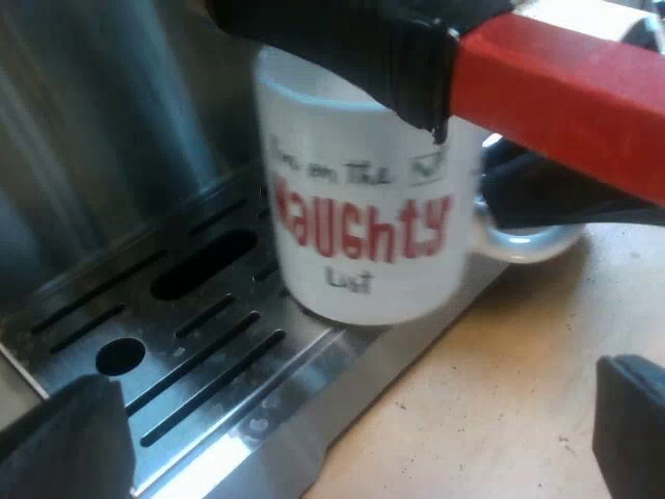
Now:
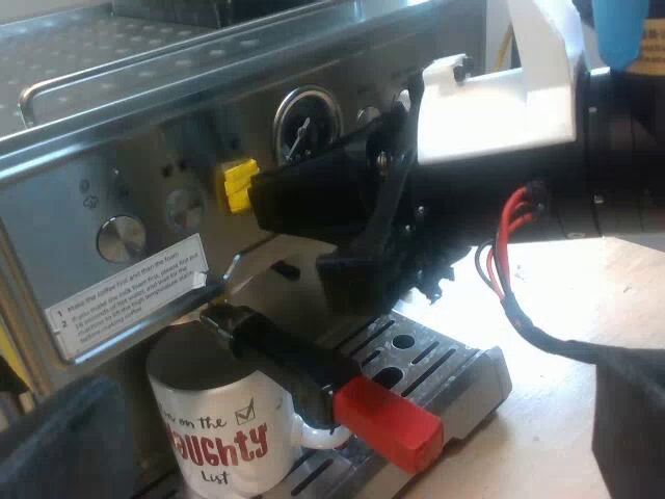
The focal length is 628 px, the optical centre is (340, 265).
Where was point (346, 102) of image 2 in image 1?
out of view
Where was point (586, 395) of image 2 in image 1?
out of view
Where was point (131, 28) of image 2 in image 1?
out of view
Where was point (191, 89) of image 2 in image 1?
out of view
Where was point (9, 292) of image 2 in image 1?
out of view
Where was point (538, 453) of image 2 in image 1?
[643, 274]
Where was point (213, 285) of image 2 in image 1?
out of view
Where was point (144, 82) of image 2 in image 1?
out of view
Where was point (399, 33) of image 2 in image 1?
out of view
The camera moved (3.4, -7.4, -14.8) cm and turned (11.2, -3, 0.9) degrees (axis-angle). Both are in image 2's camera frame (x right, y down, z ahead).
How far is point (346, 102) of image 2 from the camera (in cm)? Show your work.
Match in image 1: out of view, so can't triangulate
Estimated depth ≈ 31.0 cm
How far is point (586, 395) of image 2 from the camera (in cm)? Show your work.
Match in image 1: out of view, so can't triangulate
Estimated depth ≈ 52.3 cm
